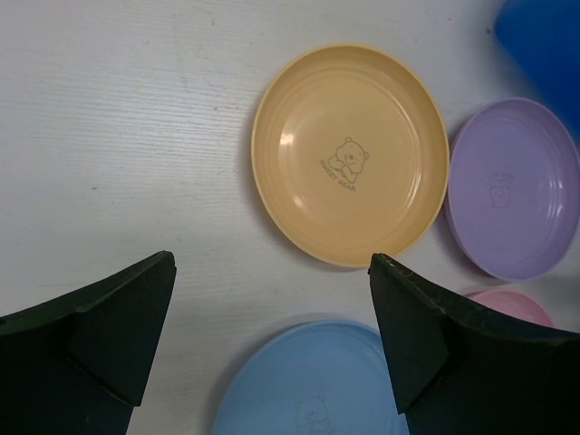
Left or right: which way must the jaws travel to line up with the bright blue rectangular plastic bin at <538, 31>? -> right
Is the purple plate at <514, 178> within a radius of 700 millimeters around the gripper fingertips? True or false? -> true
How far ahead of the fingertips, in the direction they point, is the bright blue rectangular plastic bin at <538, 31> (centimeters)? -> 30.0 centimeters
